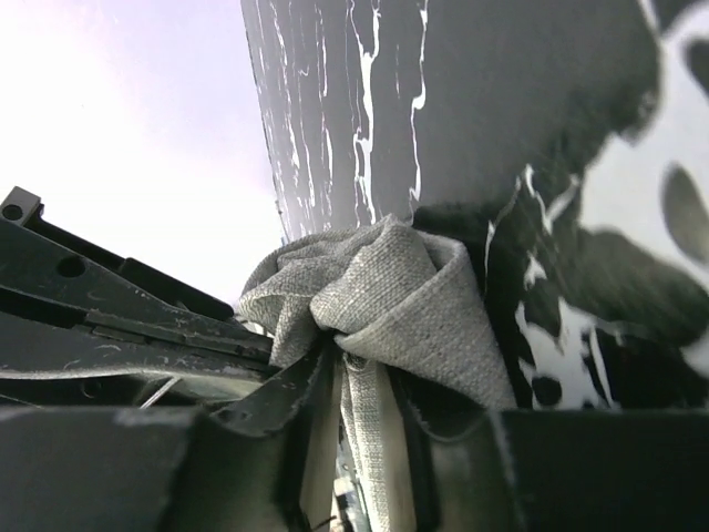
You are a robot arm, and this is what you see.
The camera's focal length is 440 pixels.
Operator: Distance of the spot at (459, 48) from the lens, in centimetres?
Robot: 7.7 centimetres
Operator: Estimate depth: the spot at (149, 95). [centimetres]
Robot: 55.1 centimetres
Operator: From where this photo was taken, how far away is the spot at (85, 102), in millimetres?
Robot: 535 millimetres
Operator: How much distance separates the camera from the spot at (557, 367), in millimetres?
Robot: 72 millimetres
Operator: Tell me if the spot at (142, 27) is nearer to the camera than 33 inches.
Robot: Yes
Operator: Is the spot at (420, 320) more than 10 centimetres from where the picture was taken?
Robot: No
